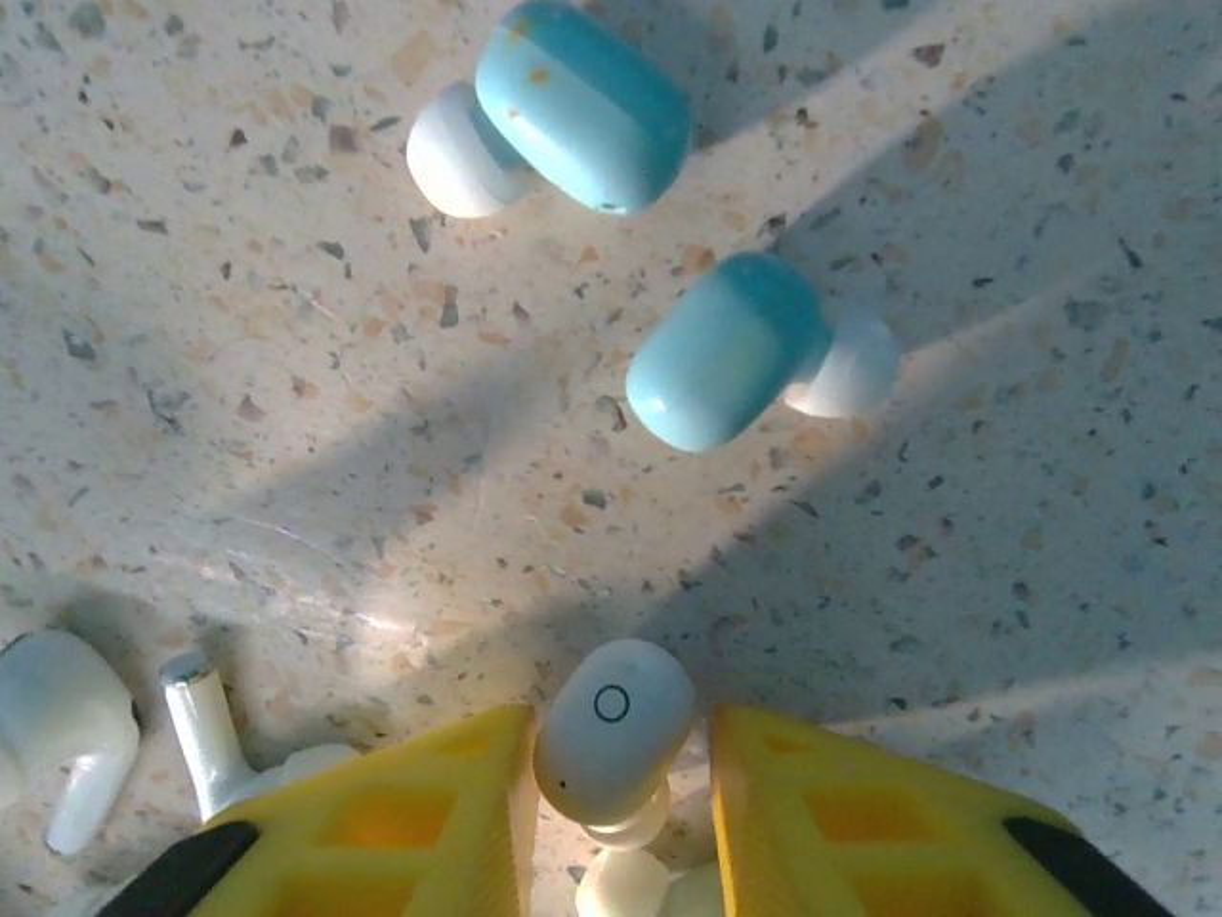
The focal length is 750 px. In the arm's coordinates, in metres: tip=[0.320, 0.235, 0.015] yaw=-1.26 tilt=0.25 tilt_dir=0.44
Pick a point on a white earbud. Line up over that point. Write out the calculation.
White earbud: at (611, 713)
Spot straight below the gripper: (624, 743)
Offset right in the image ≈ -0.001 m
Offset up in the image ≈ 0.008 m
Image right, in the arm's axes = (cos(yaw), sin(yaw)) = (cos(-1.26), sin(-1.26)) = (0.306, -0.952)
Image up, in the arm's axes = (-sin(yaw), cos(yaw)) = (0.952, 0.306)
Move = offset right × image right + offset up × image up = -0.001 × (0.306, -0.952) + 0.008 × (0.952, 0.306) = (0.007, 0.003) m
New position = tip + move = (0.320, 0.235) + (0.007, 0.003) = (0.327, 0.238) m
Distance to move = √(0.007² + 0.003²) = 0.008 m
Lined up already (within 0.02 m)? 0.008 < 0.02, so yes
